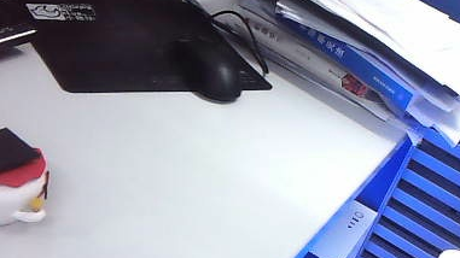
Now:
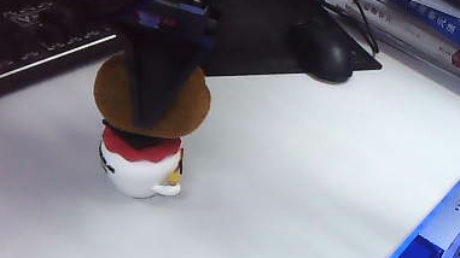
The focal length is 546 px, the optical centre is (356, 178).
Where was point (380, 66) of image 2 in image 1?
[270, 87]
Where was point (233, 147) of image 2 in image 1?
[108, 169]
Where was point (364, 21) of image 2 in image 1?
[253, 41]
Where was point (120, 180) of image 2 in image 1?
out of view
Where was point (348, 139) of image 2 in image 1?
[234, 160]
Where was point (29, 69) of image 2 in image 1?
out of view
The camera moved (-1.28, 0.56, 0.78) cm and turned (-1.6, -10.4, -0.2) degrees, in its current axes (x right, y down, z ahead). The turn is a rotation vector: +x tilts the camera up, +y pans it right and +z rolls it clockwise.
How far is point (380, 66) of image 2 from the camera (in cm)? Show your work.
Same point in image 1: (270, 87)
Lens distortion: small
Without the rotation = (270, 87) rotated by (1.6, 10.4, 0.2) degrees = (370, 72)
Shift in x = 370 - 380 = -10 px
Pixels from centre = 370 - 356 = 14 px
Depth = (focal length · move right - pixels from centre · move ahead) / shift = (546 · (-1.28) - 14 · 0.78) / (-10) = (-698.88 - 10.92) / (-10) = -709.8 / (-10) = 71.0 cm
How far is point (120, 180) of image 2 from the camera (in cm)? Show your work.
Same point in image 1: out of view, so can't triangulate
Estimated depth ≈ 38.5 cm
